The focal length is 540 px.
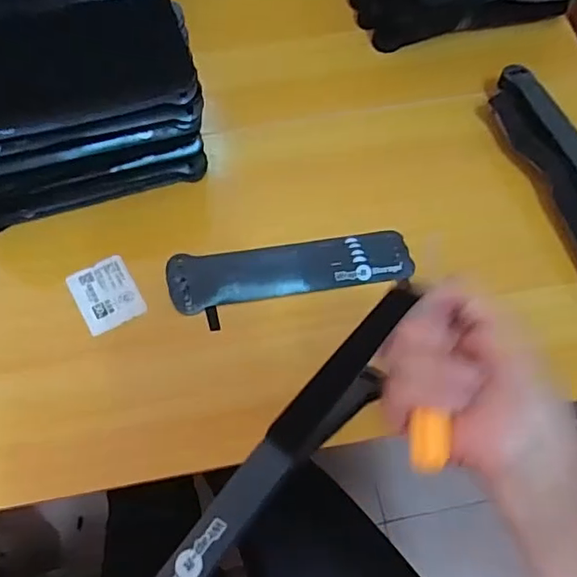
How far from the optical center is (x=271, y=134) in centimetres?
53.8

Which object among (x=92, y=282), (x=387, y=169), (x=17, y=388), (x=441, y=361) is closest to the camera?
(x=441, y=361)

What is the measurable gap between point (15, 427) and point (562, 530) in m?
0.357

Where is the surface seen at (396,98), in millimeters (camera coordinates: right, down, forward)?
(102, -181, 552)

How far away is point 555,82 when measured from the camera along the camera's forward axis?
56.6 centimetres

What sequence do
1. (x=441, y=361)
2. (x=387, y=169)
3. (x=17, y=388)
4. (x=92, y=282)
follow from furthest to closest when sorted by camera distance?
(x=387, y=169)
(x=92, y=282)
(x=17, y=388)
(x=441, y=361)

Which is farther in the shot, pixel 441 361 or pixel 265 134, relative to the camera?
pixel 265 134

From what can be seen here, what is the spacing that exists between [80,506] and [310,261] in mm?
618

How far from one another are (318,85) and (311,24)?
0.073 meters

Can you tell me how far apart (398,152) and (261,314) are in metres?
0.217

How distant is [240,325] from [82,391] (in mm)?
135

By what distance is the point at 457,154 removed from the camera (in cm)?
52.8

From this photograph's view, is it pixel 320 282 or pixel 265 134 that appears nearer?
pixel 320 282

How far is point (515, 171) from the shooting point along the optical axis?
0.513m

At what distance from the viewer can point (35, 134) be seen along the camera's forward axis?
39.3 cm

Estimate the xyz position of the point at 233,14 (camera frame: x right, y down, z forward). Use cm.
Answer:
(-5.9, -28.0, 58.1)

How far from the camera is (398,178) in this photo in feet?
1.739

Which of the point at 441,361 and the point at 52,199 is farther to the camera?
the point at 52,199

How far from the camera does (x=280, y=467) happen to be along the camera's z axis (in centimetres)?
25.4

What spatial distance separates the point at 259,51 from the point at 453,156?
8.58 inches

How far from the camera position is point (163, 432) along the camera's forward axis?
15.97 inches

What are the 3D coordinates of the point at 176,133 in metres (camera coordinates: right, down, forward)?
(-0.090, -0.122, 0.437)

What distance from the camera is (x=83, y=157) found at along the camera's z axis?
425 mm
